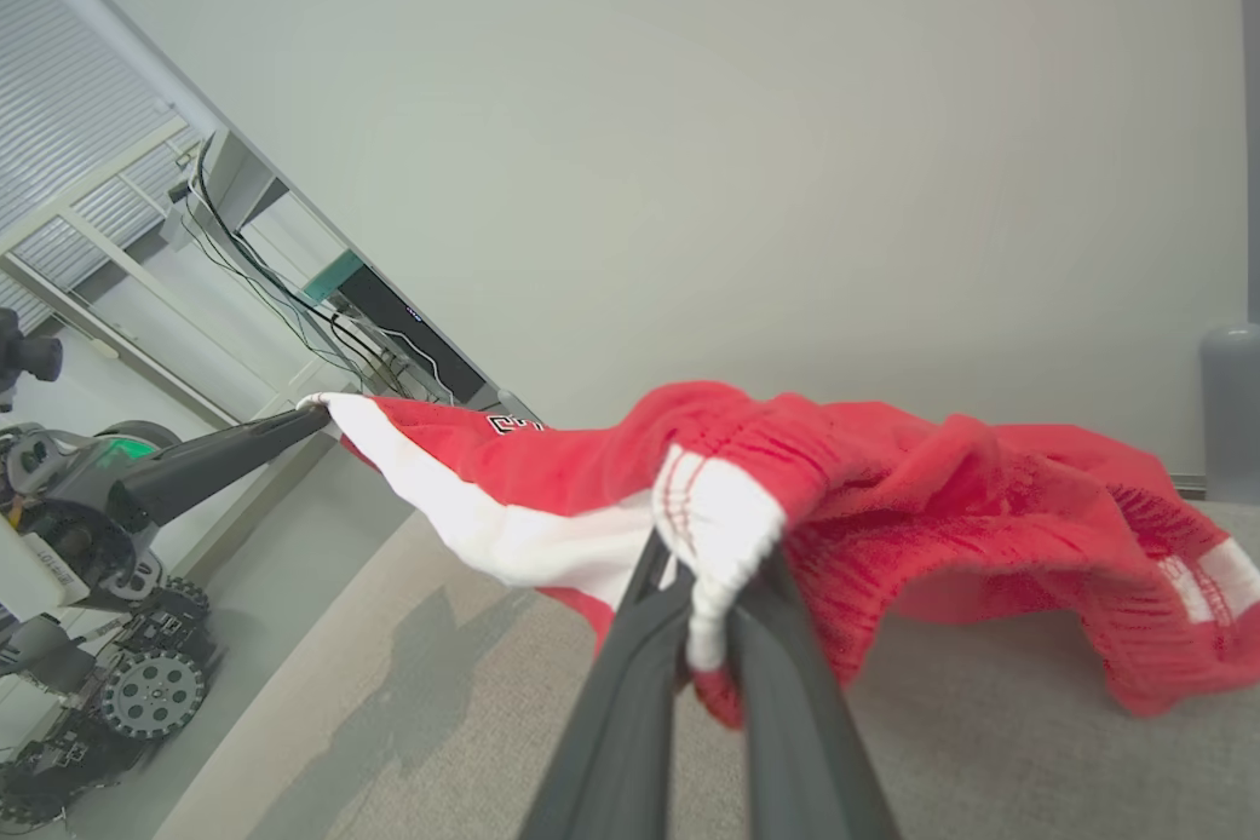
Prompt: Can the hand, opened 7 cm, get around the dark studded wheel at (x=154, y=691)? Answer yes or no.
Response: No.

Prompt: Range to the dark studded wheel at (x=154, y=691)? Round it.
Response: Somewhere near 119 cm.

